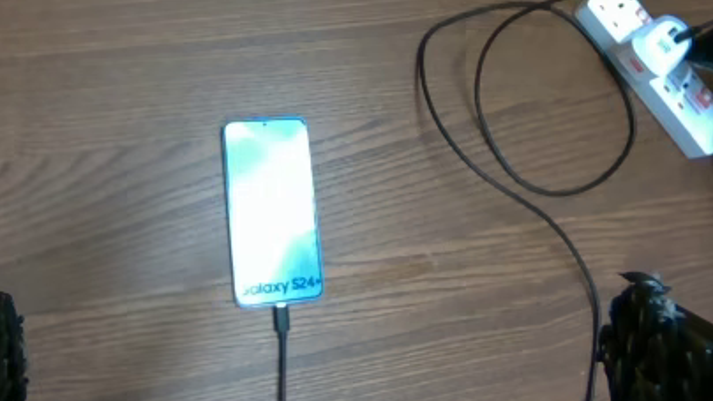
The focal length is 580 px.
direction to move the phone to reach the power strip, left or right: right
The phone is the target; the vertical direction the power strip needs to travel in the image is down.
